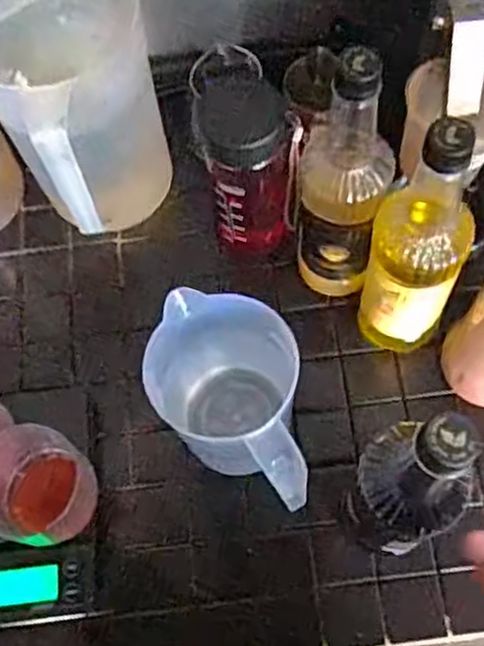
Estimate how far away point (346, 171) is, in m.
0.560
